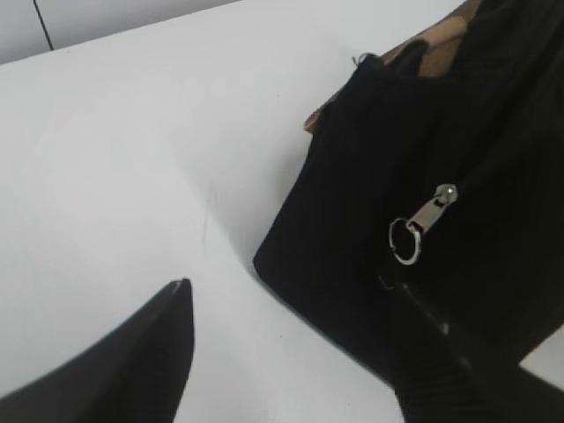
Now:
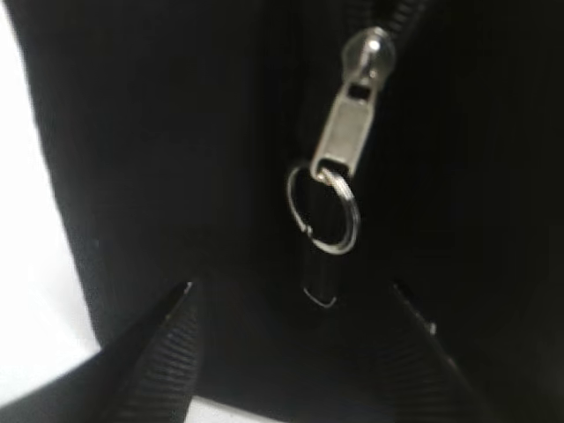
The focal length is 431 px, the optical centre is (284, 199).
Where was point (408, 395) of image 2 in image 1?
on the gripper
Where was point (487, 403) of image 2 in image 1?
on the gripper
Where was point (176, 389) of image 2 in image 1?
on the gripper
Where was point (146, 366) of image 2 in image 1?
on the gripper
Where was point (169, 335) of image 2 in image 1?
on the gripper
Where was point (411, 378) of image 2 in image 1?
on the gripper
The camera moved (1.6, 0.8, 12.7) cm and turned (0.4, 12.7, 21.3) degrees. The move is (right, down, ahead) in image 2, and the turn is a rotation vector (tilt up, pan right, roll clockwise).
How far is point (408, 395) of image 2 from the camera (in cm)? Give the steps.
Same point in image 1: it moves with the camera, so can't triangulate
Estimated depth: about 9.6 cm
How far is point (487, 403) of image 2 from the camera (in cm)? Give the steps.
Same point in image 1: it moves with the camera, so can't triangulate
Estimated depth: about 6.5 cm
